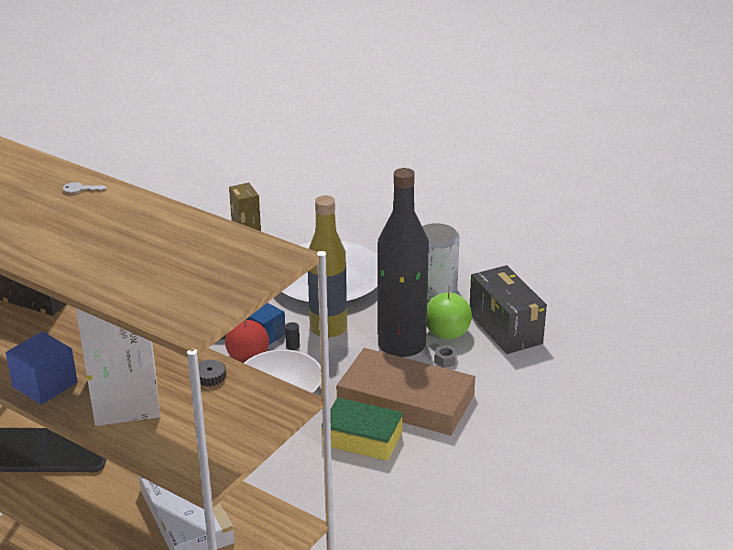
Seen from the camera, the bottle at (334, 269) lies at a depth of 1.87 m.
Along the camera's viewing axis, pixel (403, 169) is 1.76 m out.
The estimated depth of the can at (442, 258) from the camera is 1.96 m.
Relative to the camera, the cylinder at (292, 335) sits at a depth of 1.89 m.
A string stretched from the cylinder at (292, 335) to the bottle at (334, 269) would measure 0.12 m.
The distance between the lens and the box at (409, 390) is 1.76 m.
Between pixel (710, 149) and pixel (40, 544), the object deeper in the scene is pixel (710, 149).
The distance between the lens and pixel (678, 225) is 2.21 m.
